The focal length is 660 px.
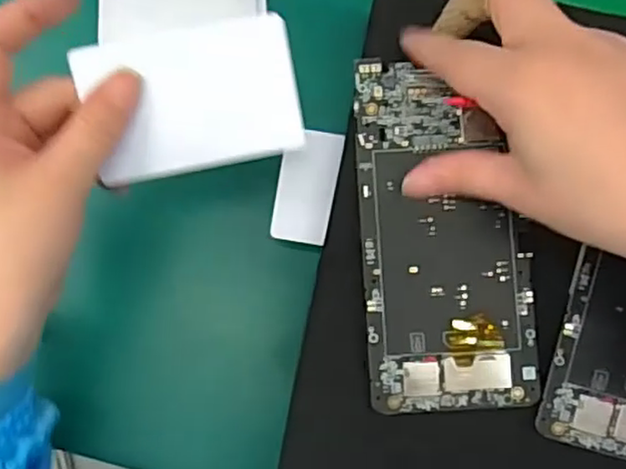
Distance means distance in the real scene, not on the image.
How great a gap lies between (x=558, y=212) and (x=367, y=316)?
0.094m

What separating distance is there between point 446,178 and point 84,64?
0.155m

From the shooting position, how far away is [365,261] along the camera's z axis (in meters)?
0.296

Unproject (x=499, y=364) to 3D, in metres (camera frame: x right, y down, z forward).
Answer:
(0.081, 0.056, 0.288)

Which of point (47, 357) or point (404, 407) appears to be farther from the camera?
point (47, 357)

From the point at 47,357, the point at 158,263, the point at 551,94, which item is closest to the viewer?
the point at 551,94

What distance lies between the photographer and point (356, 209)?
0.301 meters

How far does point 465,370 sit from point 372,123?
0.117m

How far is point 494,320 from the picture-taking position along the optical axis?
29.4 centimetres

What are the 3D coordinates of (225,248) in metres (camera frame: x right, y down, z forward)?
(-0.067, 0.011, 0.507)

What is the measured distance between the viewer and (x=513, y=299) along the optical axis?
294mm

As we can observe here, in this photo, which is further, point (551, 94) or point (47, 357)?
point (47, 357)

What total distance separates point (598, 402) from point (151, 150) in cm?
21.9

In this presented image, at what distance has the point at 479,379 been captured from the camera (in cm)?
28.9

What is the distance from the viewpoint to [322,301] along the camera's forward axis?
0.303m

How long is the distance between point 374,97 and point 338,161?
3.4cm

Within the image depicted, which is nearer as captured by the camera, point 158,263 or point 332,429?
point 332,429

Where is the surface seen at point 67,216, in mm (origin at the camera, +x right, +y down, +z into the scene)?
(-93, -7, 251)

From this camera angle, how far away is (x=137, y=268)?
456 mm

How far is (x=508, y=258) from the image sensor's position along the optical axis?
0.295 metres

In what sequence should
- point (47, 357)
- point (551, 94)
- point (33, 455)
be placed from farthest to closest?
point (47, 357) > point (33, 455) > point (551, 94)

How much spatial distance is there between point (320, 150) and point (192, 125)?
0.212ft

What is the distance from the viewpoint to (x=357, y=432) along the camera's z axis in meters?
0.291
